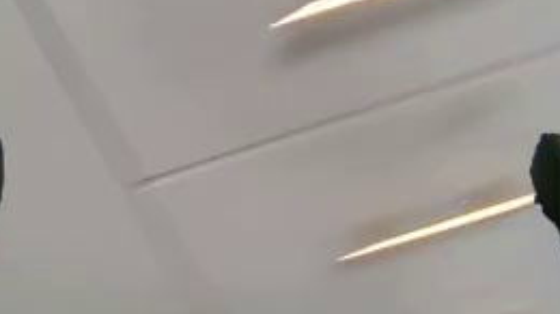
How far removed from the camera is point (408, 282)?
22.45 inches

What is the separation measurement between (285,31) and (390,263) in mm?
242

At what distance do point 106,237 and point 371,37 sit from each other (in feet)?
0.697

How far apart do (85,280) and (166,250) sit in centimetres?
6.3

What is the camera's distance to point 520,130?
47.4 centimetres

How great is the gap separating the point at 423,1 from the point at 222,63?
11.1cm

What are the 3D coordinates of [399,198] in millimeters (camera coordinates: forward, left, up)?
(498, -82, -29)

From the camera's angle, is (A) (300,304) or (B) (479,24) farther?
(A) (300,304)

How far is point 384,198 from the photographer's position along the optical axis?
49.3 cm

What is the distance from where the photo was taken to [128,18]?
1.142 ft

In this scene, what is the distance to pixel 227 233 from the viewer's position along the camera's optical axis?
1.578 ft

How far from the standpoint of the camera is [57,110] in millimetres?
379

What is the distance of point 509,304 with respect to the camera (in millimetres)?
629

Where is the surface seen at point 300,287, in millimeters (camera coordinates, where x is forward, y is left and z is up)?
(543, -15, -100)

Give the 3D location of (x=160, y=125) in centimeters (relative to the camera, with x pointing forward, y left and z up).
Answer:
(40.2, 6.9, 1.8)

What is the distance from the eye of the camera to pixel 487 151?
19.02 inches

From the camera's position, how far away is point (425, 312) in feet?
2.001

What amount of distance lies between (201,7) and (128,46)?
0.142ft

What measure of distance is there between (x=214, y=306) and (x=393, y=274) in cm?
14.1
